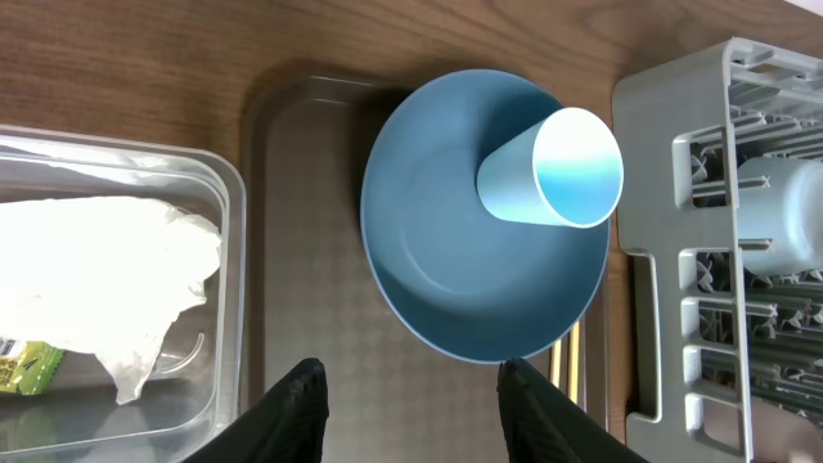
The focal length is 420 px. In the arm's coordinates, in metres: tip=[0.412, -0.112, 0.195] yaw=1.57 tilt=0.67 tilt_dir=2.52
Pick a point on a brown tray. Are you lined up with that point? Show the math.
Brown tray: at (413, 398)
Spot straight below the gripper: (288, 303)
Gap right in the image ≈ 0.091 m
Gap up in the image ≈ -0.072 m
Image right, in the arm's axes = (cos(yaw), sin(yaw)) = (cos(1.57), sin(1.57)) = (0.001, 1.000)
Image up, in the arm's axes = (-sin(yaw), cos(yaw)) = (-1.000, 0.001)
Move = gap right * image right + gap up * image up = 0.091 * (0.001, 1.000) + (-0.072) * (-1.000, 0.001) = (0.072, 0.091) m
Target = tip + move = (0.412, -0.112) + (0.072, 0.091) = (0.484, -0.021) m
Distance to move = sqrt(0.072^2 + 0.091^2) = 0.116 m
Lined up (within 0.02 m)? 0.116 >= 0.02, so no
